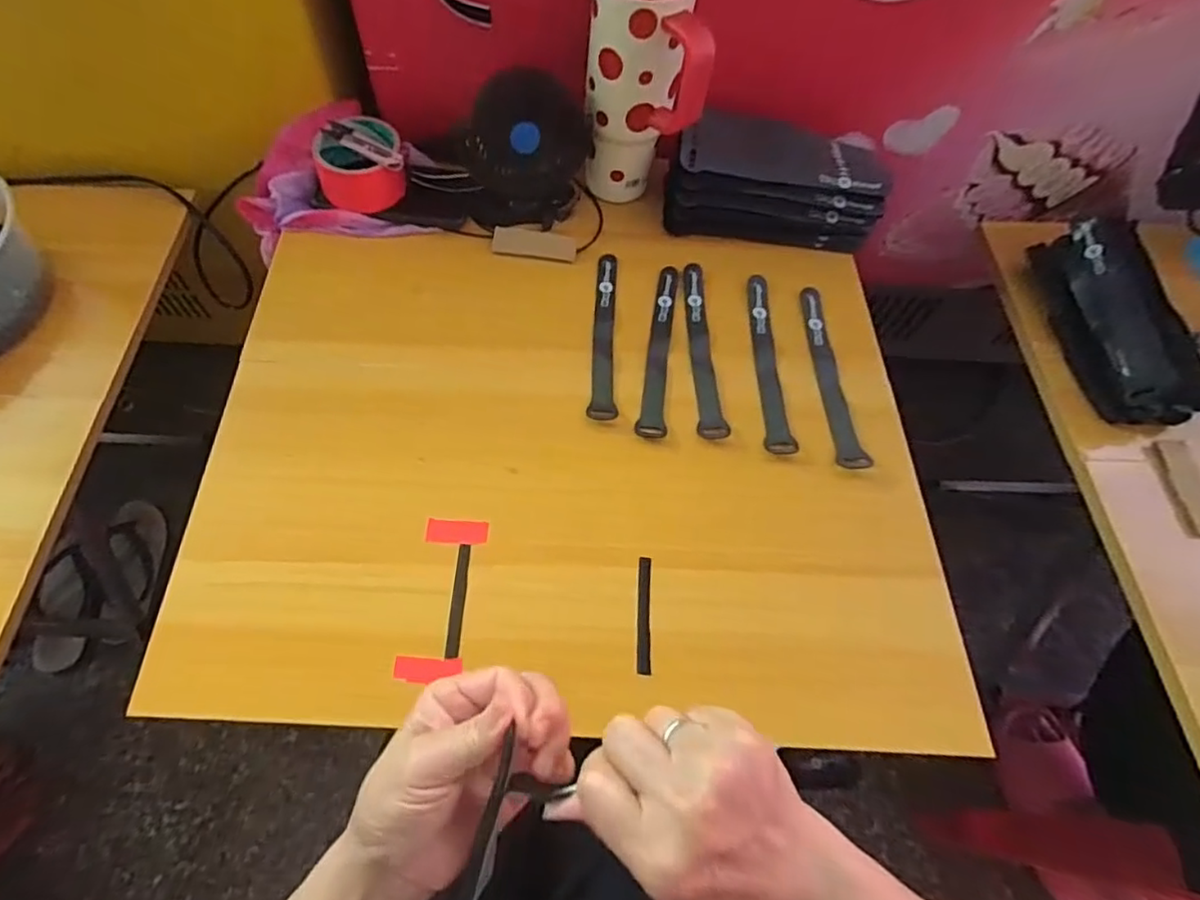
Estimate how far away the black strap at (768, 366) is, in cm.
54.7
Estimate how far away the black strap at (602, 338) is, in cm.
56.3
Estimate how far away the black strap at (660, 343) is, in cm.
55.3
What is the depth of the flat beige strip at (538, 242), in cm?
60.8
